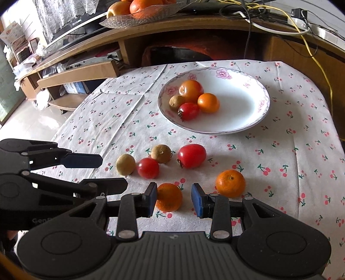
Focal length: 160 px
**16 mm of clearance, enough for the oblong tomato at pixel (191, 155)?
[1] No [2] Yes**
[1] No

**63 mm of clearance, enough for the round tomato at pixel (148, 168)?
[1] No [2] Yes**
[2] Yes

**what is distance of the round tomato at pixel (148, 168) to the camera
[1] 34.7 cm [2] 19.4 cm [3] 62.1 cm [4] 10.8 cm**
[2] 19.4 cm

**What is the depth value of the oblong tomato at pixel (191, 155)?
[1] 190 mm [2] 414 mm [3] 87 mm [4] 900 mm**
[1] 190 mm

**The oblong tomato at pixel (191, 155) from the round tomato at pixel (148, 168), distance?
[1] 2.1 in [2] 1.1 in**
[1] 2.1 in

